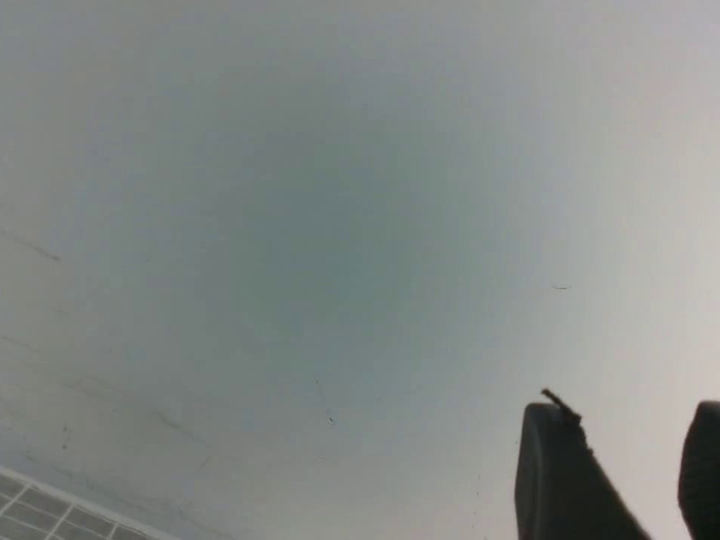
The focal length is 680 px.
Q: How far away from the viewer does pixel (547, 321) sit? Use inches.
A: 27.4 inches
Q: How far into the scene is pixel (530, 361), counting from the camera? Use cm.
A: 71.2 centimeters
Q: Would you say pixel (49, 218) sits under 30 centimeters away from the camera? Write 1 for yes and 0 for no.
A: 0
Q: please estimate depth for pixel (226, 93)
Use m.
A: 0.613 meters
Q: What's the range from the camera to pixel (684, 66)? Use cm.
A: 62.0 centimeters
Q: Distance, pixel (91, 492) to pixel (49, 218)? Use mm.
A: 299 millimeters
